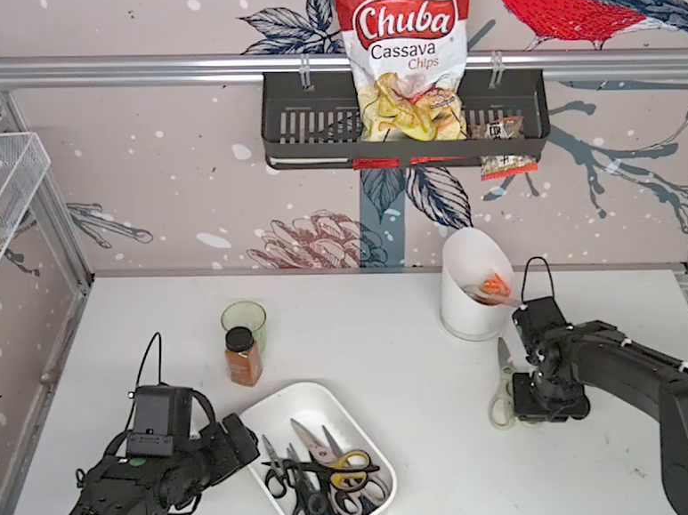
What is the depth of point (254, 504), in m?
0.883
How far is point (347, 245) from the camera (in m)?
1.247
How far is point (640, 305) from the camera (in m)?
1.190
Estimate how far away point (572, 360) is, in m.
0.755
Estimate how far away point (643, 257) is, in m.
1.261
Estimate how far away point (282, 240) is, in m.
1.236
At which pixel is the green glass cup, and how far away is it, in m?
(238, 314), 1.096 m
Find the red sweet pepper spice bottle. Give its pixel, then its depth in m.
(244, 356), 1.014 m
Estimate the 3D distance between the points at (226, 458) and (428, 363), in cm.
42.2
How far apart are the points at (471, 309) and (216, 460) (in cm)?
47.2
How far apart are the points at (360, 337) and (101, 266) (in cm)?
54.4
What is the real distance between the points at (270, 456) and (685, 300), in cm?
81.7
